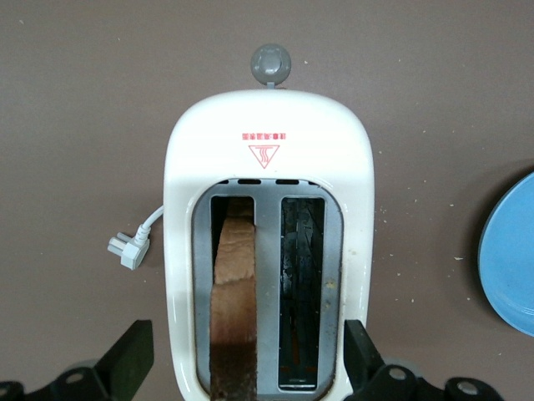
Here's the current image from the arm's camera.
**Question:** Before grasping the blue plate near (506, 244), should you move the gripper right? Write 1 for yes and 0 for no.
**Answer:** 1

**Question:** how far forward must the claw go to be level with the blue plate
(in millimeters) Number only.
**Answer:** 179

